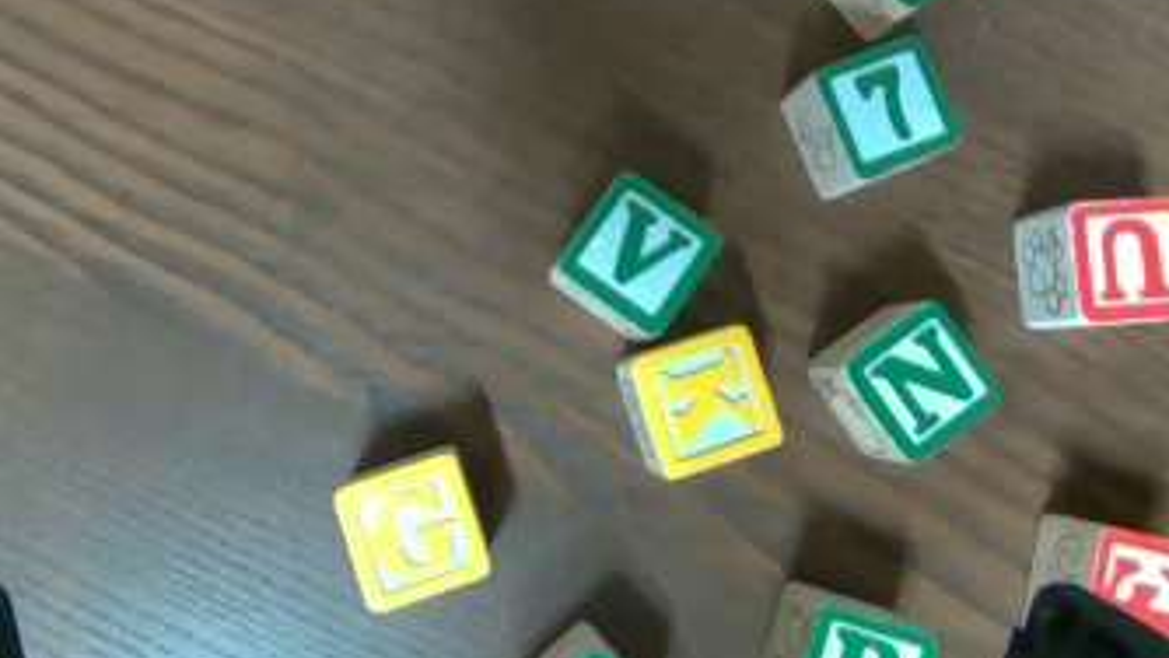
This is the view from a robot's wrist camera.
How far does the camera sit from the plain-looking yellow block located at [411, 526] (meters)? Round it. 0.26
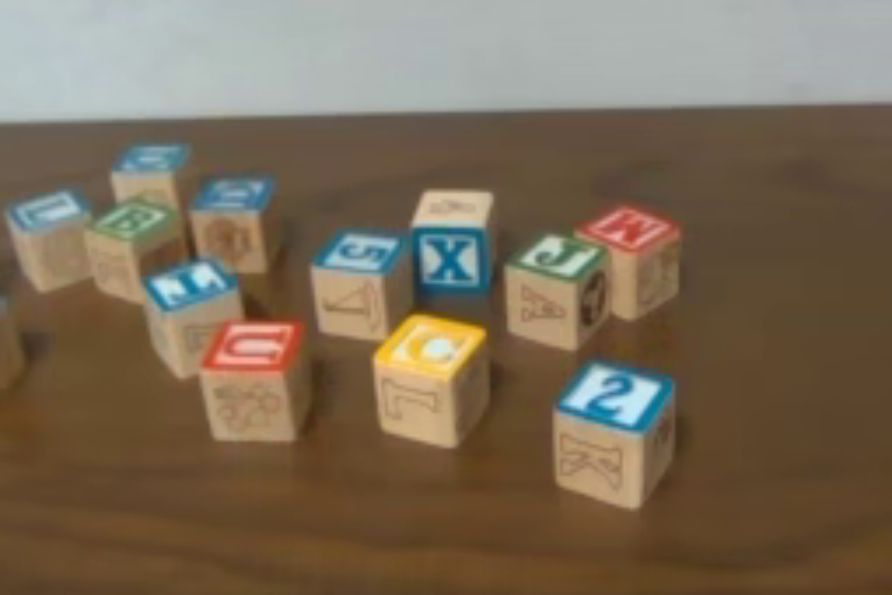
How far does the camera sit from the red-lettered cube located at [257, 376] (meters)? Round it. 0.37
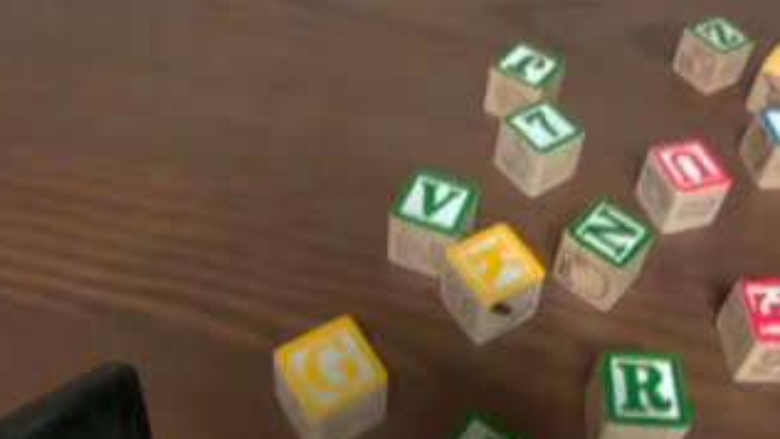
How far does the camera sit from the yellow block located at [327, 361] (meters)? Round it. 0.28
